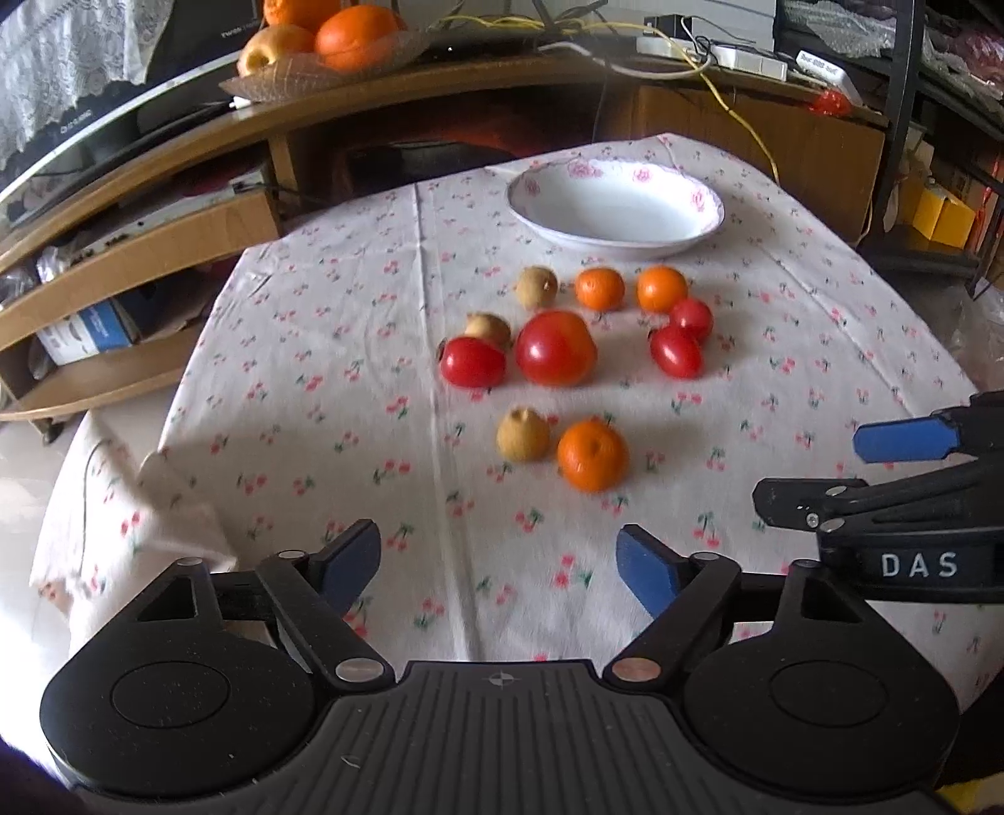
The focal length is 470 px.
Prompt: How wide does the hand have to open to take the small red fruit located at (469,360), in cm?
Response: 3.5cm

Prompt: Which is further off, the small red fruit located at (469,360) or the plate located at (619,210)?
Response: The plate

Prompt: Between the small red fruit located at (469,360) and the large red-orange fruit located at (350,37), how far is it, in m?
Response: 0.353m

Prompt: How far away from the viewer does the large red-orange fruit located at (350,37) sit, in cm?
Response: 30.8cm

